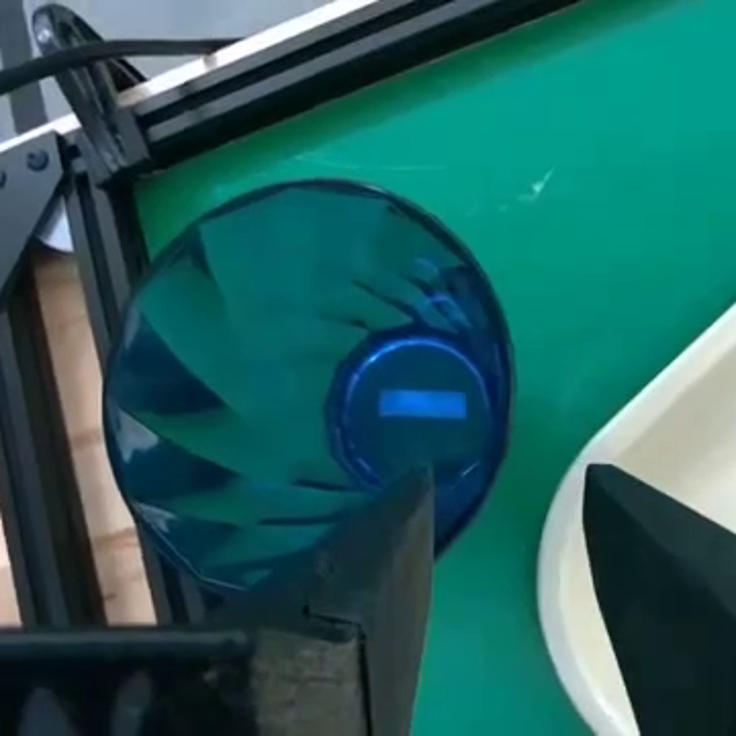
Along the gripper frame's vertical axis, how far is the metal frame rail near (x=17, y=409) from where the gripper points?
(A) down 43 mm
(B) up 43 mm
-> A
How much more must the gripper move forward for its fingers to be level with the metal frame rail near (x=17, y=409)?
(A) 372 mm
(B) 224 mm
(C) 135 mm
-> C
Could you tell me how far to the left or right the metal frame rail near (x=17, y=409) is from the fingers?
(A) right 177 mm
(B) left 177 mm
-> B
